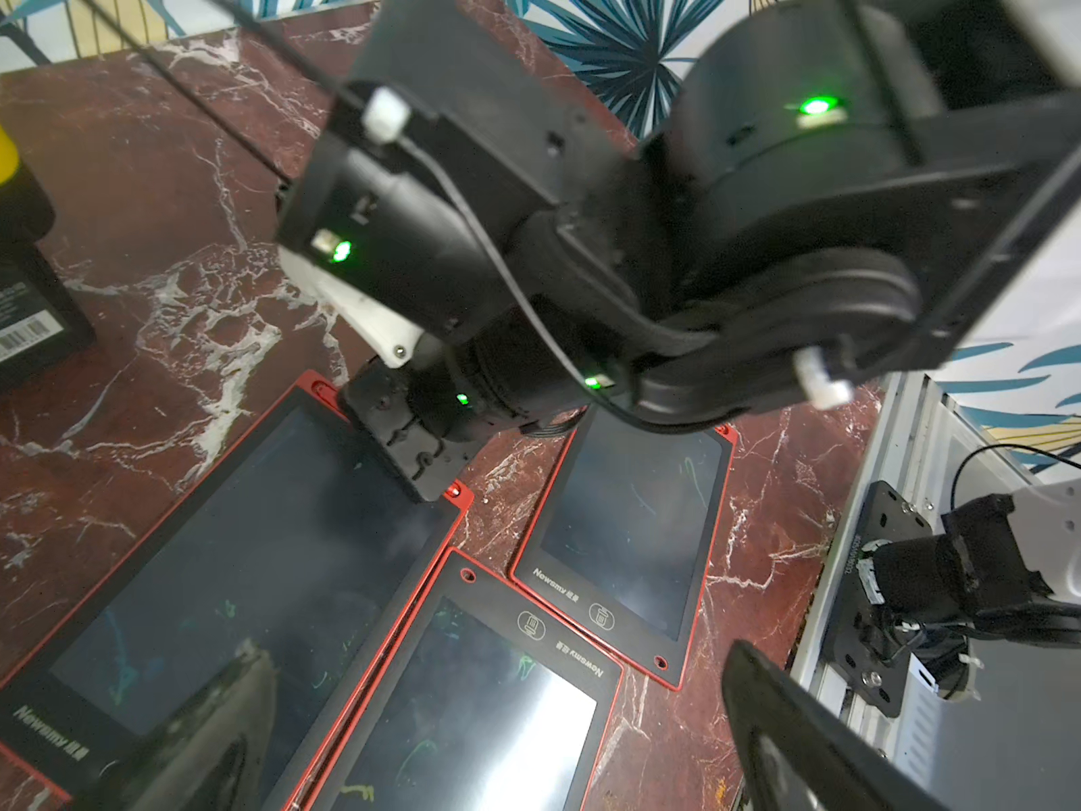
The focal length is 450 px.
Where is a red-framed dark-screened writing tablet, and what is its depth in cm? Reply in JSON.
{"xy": [293, 553], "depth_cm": 27.2}
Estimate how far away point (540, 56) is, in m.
0.57
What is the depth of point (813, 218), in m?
0.09
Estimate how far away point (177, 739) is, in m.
0.07
